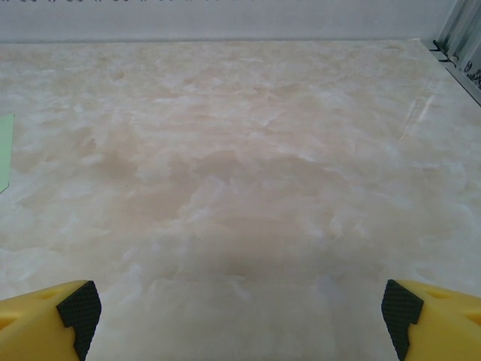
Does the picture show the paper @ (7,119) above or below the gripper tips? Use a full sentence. In the picture, the paper @ (7,119) is above the gripper tips.
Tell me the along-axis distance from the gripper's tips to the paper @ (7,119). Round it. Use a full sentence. Depth-wise, along the approach, the paper @ (7,119) lies in front of the fingers by 0.21 metres.
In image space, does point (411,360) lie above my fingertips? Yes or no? No.
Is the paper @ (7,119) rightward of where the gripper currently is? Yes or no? No
